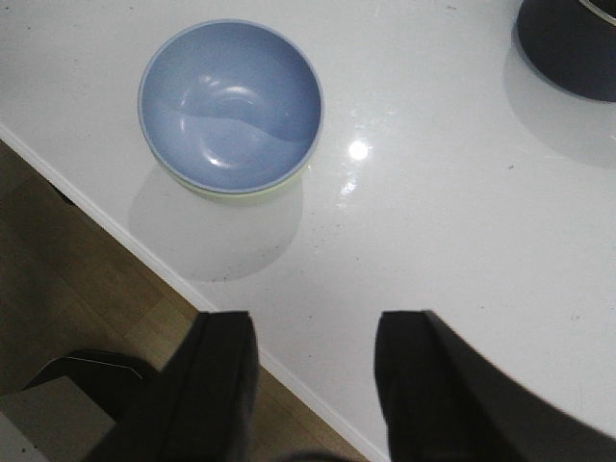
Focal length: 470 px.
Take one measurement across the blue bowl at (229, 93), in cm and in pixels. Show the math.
Actual size ≈ 13.2 cm
Edge pixels: (139, 107), (320, 107)
Size in pixels = 320 - 139 = 181 px
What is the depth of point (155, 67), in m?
0.347
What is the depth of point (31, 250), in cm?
115.3
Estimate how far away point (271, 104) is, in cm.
40.1
